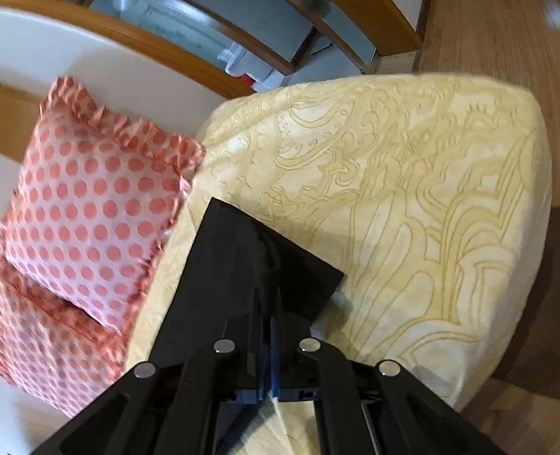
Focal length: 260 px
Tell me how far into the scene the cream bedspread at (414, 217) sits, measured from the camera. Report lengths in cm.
~10.4 centimetres.
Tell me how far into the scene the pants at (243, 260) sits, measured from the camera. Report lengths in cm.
~18.4 centimetres.
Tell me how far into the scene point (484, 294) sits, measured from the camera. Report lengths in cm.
~6.9 centimetres.
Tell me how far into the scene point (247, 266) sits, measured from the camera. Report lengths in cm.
~18.0 centimetres.
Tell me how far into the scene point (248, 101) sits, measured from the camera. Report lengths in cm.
~31.0 centimetres.
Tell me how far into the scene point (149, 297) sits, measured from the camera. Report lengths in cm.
~37.9 centimetres.
